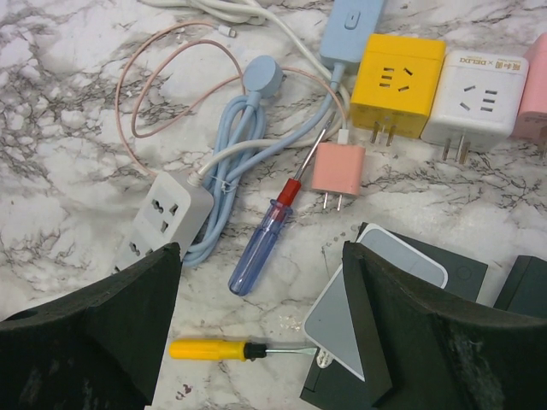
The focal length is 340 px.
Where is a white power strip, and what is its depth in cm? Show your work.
Location: (175, 208)
Edge pixels: (136, 216), (190, 244)
Size in pixels = sqrt((190 - 136)^2 + (244 - 216)^2) = 61 px
Real size: about 5.6 cm
Depth = focal length * real size / size in pixels = 340 * 5.6 / 61 = 31.2 cm
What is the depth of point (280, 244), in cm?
32.3
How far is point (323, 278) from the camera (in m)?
0.309
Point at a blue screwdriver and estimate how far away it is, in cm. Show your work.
Location: (265, 237)
Edge pixels: (235, 294), (325, 122)
Size in pixels = sqrt((325 - 235)^2 + (294 - 122)^2) = 194 px
Real size: about 18.2 cm
Depth = focal length * real size / size in pixels = 340 * 18.2 / 194 = 31.9 cm
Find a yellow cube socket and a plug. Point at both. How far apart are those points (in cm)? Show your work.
Yellow cube socket: pixel (399, 70), depth: about 25.2 cm
Plug: pixel (481, 85), depth: about 23.6 cm
Offset in the image plane: about 5.6 cm
Depth offset = 25.2 - 23.6 = 1.6 cm
Total distance = sqrt(offset in the image plane^2 + depth offset^2) = sqrt(5.6^2 + 1.6^2) = 5.8 cm
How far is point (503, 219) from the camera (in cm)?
27.6
